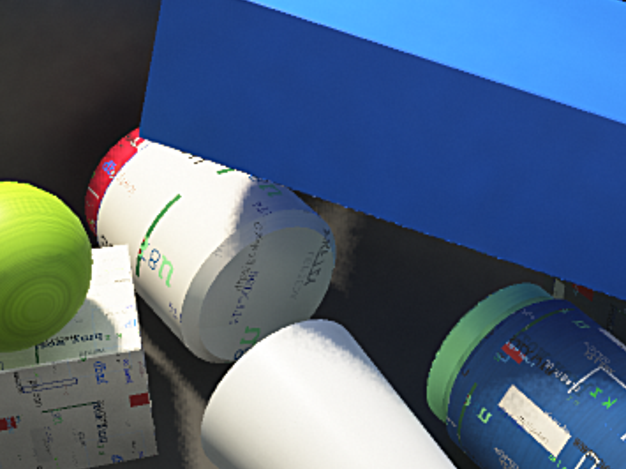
Between the point at (425, 268) and the point at (478, 171), the greater distance from the camera belongs to the point at (425, 268).
The distance from the camera to the jar located at (565, 415) is 51.6cm.
The direct distance between the jar located at (565, 415) and the point at (425, 268) works out to 19.2cm.
The direct distance between the point at (247, 411) and the point at (182, 254) works out to 9.6cm.
The camera depth at the point at (182, 254) is 59.9cm.
Of the point at (510, 311) and the point at (350, 284), the one nearer the lens is the point at (510, 311).
The point at (247, 411) lies at roughly 53.6cm from the camera.
